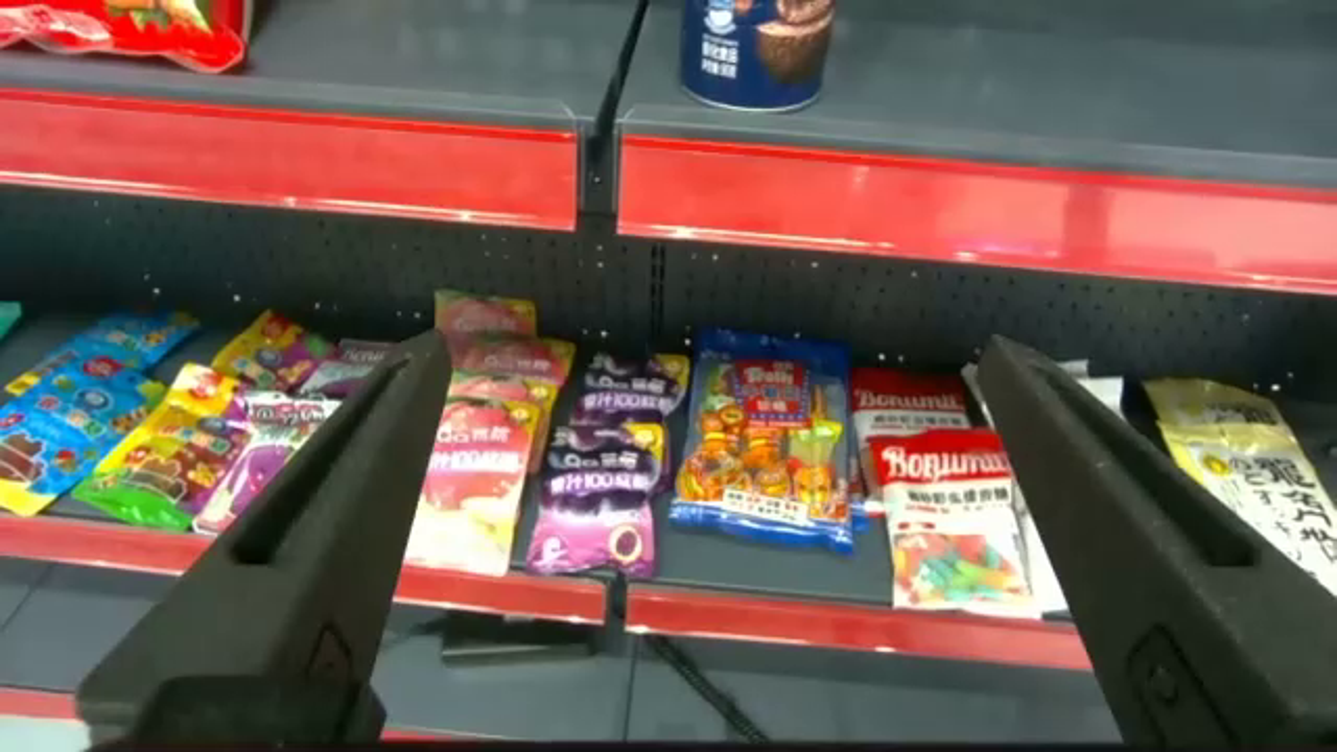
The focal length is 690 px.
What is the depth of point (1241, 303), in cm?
66.1
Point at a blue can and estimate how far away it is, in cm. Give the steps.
Position in the image: (755, 40)
Opposite edges: (682, 56), (826, 56)
Span in the image = 826 - 682 = 144 px
Real span ~ 6.0 cm
Depth = focal length * real span / span in the image = 690 * 6.0 / 144 = 28.8 cm
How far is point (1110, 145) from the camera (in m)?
0.27
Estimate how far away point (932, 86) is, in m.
0.32
